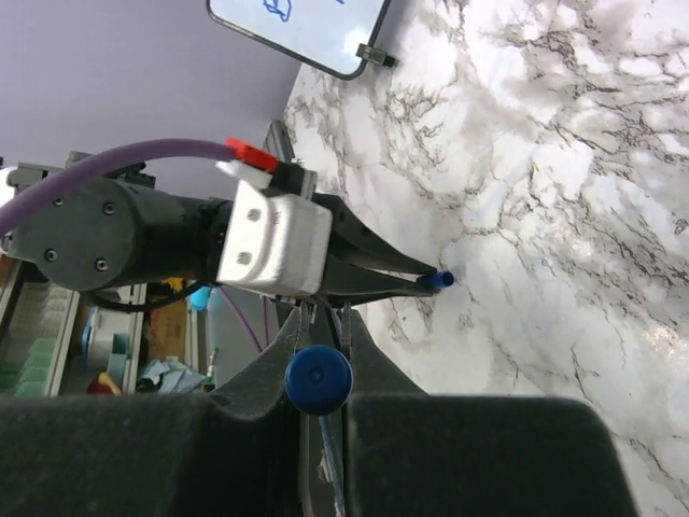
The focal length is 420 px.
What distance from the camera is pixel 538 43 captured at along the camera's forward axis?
0.885 feet

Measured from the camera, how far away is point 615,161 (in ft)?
0.713

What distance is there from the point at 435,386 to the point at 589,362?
0.123m

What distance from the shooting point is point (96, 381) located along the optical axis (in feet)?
6.860

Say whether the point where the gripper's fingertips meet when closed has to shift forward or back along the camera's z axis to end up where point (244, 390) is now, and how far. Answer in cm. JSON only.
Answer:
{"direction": "back", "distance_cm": 7.4}

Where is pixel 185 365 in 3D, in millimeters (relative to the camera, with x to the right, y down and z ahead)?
(-871, 564, 2266)

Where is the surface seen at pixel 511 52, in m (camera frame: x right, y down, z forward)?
(0.114, -0.144, 0.289)

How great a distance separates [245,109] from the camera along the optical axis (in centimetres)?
76.3

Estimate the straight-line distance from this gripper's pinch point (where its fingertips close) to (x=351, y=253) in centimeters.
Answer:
12.5

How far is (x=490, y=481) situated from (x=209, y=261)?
26.0cm

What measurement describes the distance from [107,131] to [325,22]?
498 millimetres

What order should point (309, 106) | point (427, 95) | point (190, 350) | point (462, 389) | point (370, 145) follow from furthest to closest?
1. point (190, 350)
2. point (309, 106)
3. point (370, 145)
4. point (427, 95)
5. point (462, 389)

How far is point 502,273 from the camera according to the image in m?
0.274

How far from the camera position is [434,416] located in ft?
0.107

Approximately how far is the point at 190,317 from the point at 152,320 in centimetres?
20.7

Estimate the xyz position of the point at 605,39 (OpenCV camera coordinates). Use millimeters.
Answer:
(142, -122, 230)

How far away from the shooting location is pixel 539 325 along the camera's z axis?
0.244 m

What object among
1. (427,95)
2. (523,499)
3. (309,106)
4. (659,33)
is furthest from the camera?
(309,106)

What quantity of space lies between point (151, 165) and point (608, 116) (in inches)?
30.54

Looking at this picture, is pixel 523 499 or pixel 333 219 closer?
pixel 523 499

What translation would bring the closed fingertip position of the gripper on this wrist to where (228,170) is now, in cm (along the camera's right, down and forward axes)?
(-4.5, -5.8, 3.1)

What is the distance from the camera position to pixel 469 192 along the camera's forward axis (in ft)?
1.016

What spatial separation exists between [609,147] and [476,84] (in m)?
0.128

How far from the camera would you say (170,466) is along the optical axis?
3.1cm

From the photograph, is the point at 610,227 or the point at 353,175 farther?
the point at 353,175

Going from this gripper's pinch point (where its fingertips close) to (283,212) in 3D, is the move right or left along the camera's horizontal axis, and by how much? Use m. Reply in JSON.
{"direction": "left", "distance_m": 0.021}

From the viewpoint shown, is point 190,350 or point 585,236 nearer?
point 585,236
